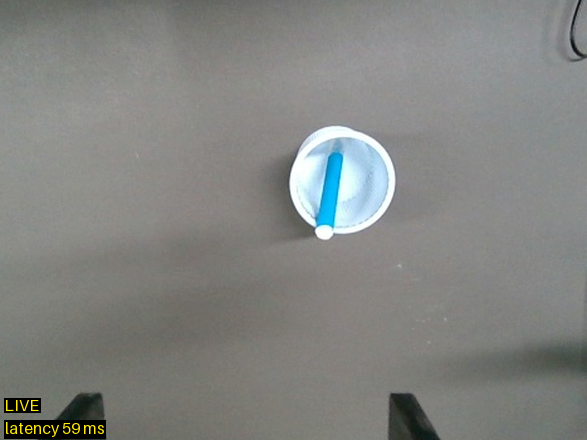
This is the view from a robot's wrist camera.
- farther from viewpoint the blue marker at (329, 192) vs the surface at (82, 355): the surface at (82, 355)
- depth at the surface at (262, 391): 0.59 m
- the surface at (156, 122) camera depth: 0.51 m
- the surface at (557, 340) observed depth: 0.57 m
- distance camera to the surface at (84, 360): 0.57 m
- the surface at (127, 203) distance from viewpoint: 0.53 m
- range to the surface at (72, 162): 0.51 m
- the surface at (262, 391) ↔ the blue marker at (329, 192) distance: 0.28 m
